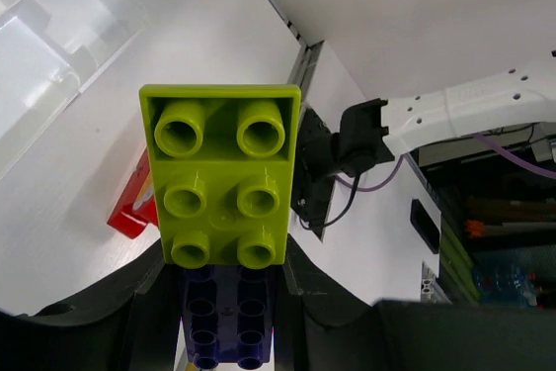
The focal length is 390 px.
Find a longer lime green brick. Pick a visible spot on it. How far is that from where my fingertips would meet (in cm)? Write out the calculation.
Where the fingertips would meet: pixel (224, 241), depth ~ 14.9 cm
Longer lime green brick: pixel (221, 139), depth ~ 8.5 cm
Ahead = object depth - fingertip depth = 8.5 - 14.9 = -6.4 cm
Right of the fingertips ~ 0.2 cm
Down from the fingertips ~ -2.9 cm
Total distance = sqrt(ahead**2 + right**2 + down**2) = sqrt((-6.4)**2 + 0.2**2 + (-2.9)**2) = 7.0 cm
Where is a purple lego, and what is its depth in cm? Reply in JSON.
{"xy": [227, 300], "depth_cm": 11.8}
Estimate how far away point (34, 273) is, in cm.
31.5
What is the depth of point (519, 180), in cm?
380.9
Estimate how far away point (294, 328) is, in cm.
7.3
